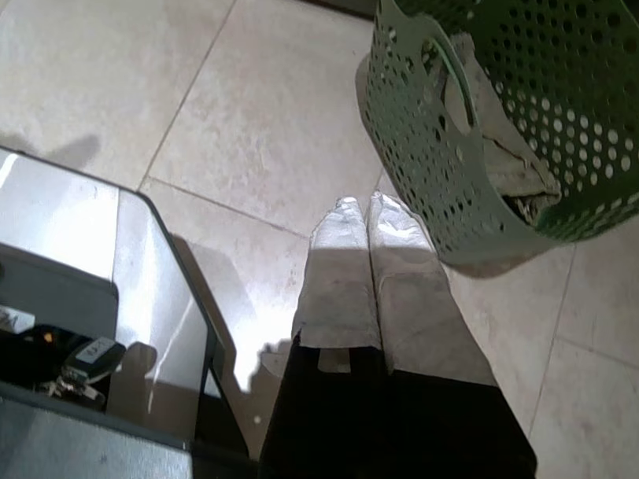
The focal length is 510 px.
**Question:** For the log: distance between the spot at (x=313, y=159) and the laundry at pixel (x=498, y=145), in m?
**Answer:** about 0.278 m

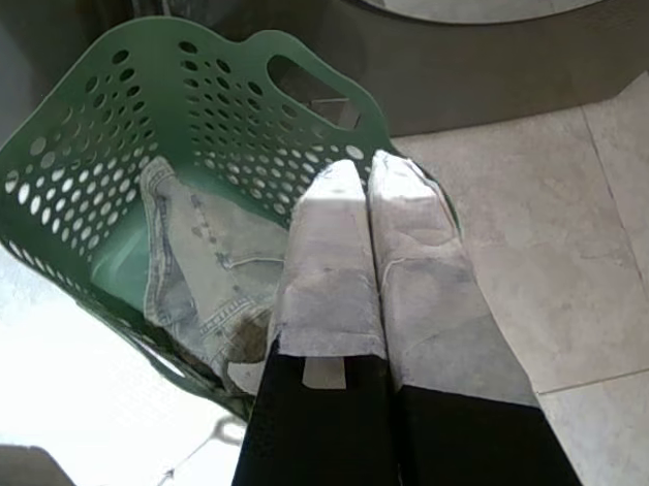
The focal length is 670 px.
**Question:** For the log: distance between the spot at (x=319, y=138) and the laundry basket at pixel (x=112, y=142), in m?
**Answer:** about 0.235 m

